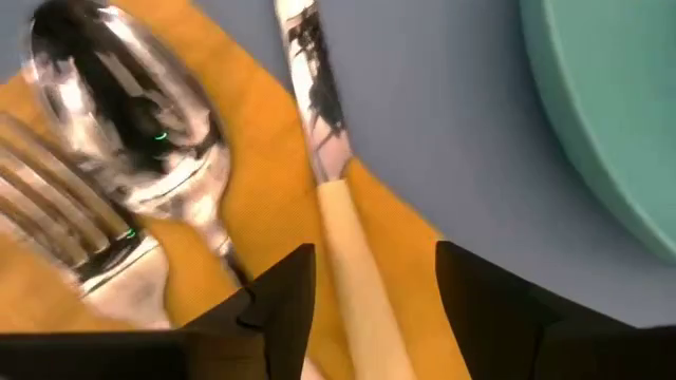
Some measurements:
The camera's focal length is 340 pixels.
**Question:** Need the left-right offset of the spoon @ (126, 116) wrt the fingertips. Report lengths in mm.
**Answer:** My estimate is 69 mm left.

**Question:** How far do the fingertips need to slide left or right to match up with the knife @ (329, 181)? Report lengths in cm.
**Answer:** 1.4 cm left.

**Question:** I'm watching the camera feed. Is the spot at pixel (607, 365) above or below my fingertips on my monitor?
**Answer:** The spot at pixel (607, 365) appears below the fingertips in the 2D image.

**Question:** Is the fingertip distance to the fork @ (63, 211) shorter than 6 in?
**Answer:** Yes

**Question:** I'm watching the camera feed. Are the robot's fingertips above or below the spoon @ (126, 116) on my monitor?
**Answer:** In the picture, the robot's fingertips are below the spoon @ (126, 116).

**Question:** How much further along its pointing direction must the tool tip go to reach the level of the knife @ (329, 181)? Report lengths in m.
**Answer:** It's 0.009 m.

